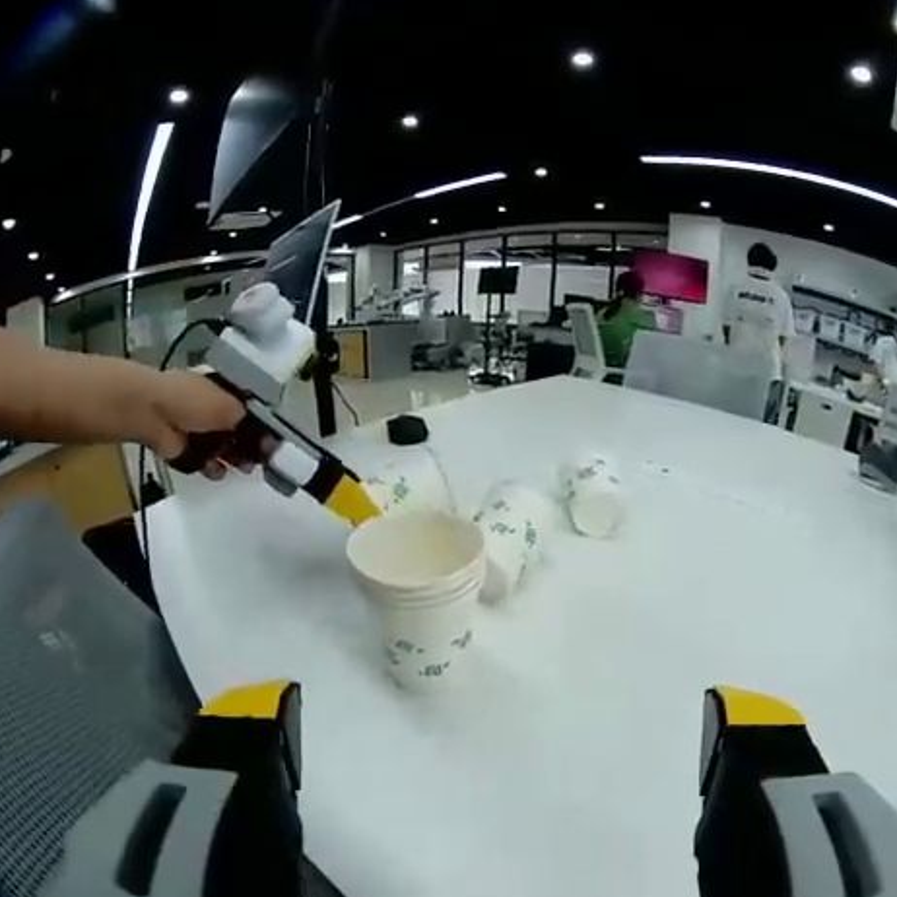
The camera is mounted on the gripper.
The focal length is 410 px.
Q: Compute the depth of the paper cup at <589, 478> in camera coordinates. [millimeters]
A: That's 402 mm.
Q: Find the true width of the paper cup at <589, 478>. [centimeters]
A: roughly 5.6 cm
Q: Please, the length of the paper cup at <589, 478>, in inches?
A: Around 3.4 in, longest side.
